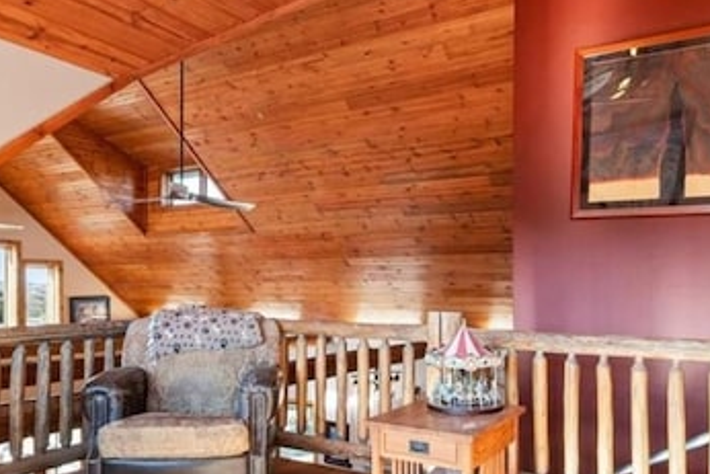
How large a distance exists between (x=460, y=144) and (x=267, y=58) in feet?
5.91

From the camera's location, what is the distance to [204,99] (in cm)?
626

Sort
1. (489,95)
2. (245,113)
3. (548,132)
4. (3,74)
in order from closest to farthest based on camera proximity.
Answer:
(3,74) → (548,132) → (489,95) → (245,113)

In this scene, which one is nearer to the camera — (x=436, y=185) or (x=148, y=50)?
(x=148, y=50)

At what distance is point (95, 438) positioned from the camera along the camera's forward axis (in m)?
3.08

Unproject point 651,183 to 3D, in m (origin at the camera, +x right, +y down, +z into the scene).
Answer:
(1.69, -0.30, 3.61)

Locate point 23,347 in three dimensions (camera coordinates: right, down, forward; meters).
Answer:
(-1.76, 0.60, 3.41)

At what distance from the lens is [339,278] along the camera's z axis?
24.7 feet

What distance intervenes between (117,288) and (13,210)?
5.99 feet

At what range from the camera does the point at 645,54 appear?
12.0 ft

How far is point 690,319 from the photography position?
350cm

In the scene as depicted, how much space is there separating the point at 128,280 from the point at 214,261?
204 cm

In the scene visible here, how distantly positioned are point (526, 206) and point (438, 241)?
7.98 ft

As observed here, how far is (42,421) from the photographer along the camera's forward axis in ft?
11.4

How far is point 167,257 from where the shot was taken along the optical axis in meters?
8.66

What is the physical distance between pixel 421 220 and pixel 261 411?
140 inches

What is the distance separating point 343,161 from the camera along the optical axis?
615 centimetres

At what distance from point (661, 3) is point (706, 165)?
965mm

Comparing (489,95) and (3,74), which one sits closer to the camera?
(3,74)

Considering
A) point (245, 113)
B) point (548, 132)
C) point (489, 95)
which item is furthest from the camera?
point (245, 113)

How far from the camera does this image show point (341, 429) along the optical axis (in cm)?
371

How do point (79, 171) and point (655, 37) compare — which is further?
point (79, 171)

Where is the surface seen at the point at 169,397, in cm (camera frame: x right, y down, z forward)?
(-103, 90, 353)
